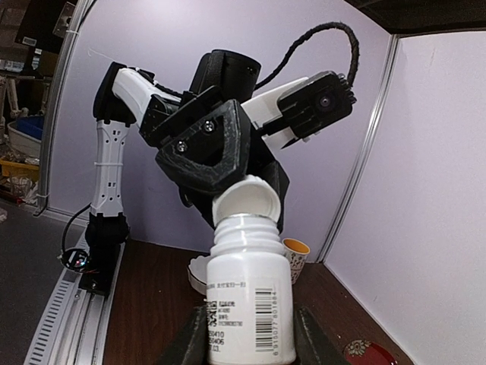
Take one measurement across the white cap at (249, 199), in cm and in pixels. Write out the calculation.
True size ≈ 2.8 cm
Opposite edges: (213, 201), (278, 198)
Apparent size = √((278 − 213)² + (201 − 198)²) = 65 px
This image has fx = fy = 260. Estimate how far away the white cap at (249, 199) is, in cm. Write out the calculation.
Distance = focal length × true size / apparent size = 260 × 2.8 / 65 = 11.2 cm
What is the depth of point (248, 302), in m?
0.076
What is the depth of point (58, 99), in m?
0.553
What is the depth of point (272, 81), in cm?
72.6
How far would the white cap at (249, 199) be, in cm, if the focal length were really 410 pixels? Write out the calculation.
Distance = focal length × true size / apparent size = 410 × 2.8 / 65 = 17.7 cm
